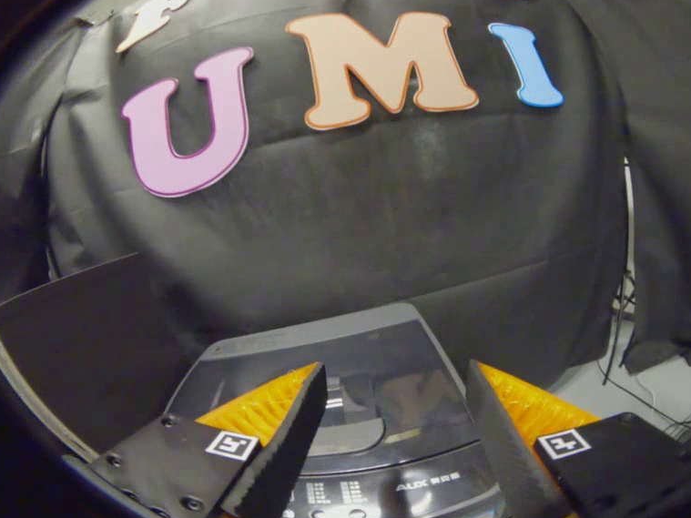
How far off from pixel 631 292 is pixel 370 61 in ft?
3.749

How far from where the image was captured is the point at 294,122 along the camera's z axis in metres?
0.449

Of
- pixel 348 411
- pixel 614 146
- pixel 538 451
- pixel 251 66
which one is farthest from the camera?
pixel 614 146

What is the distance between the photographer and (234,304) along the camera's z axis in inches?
20.58

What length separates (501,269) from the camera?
1.784ft

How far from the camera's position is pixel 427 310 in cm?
55.2

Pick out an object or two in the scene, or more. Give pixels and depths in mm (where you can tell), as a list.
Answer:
- dark grey top-loading washing machine [370,390]: 277 mm
- dark flat board [79,345]

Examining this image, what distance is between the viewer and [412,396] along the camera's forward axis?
0.831 ft

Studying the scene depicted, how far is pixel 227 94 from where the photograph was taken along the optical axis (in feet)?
1.388

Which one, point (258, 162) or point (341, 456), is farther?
point (258, 162)

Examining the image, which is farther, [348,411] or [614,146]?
[614,146]

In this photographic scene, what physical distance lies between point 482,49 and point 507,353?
0.803m

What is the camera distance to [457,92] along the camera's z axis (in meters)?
0.445

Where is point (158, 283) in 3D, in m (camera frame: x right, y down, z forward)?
(-0.371, 0.054, 0.502)

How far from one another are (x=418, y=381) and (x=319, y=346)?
15.2 centimetres

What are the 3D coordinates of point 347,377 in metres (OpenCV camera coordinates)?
(-0.003, 0.149, 0.306)

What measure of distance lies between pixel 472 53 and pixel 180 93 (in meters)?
0.577

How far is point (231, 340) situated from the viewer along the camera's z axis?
1.469ft
